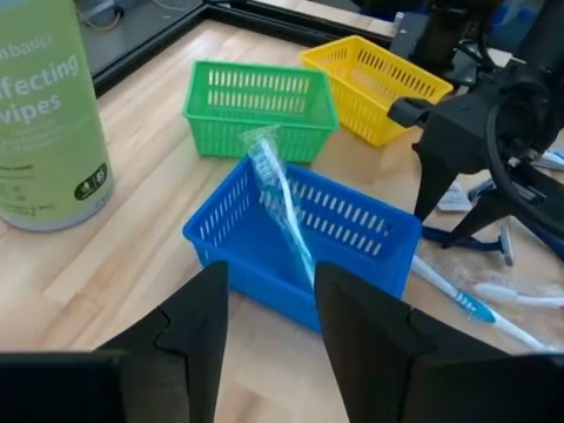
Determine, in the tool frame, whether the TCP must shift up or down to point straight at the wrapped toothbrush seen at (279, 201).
down
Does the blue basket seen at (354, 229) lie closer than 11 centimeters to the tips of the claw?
nope
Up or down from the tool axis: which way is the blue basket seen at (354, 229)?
down
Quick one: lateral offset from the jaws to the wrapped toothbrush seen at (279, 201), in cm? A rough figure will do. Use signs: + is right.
2
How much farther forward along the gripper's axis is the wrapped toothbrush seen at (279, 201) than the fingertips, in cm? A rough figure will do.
20
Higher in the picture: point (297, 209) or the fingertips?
point (297, 209)
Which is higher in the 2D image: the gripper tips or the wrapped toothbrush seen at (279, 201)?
the wrapped toothbrush seen at (279, 201)
